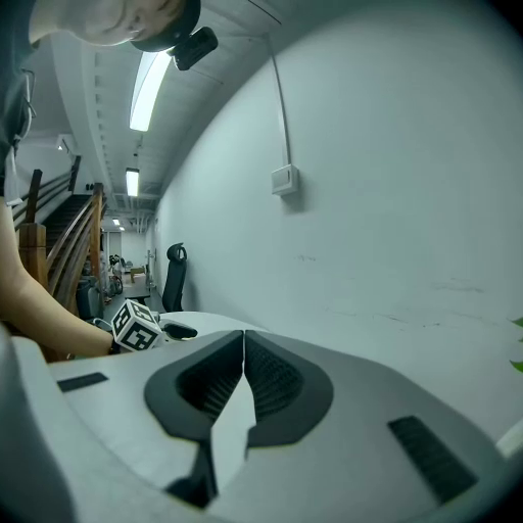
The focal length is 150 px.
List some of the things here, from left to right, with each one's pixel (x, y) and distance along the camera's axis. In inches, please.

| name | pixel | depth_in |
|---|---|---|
| ceiling light | [132, 175] | 72.7 |
| black office chair | [177, 254] | 48.0 |
| white wall switch box | [285, 181] | 18.3 |

